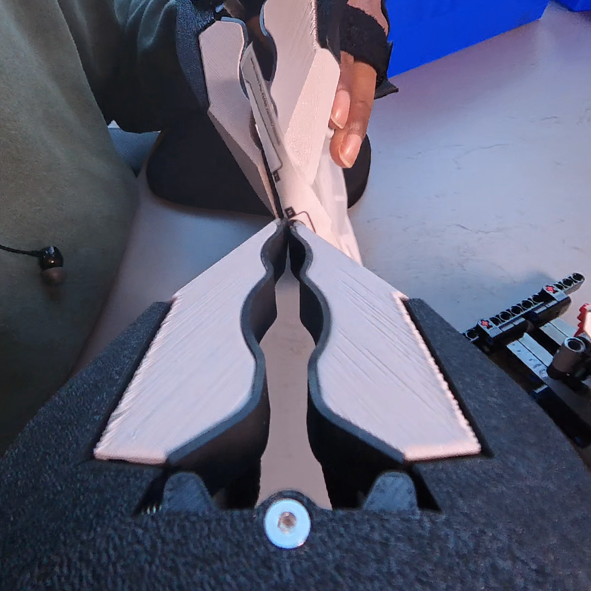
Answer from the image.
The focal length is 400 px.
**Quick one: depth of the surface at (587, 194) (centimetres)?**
About 30.2 centimetres.

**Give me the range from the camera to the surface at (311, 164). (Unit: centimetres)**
About 15.2 centimetres.

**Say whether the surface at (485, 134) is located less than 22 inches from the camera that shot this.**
Yes.

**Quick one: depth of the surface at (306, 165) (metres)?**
About 0.151 metres.

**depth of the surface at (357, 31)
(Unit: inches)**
About 6.6 inches.

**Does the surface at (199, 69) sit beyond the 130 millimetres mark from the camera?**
Yes.

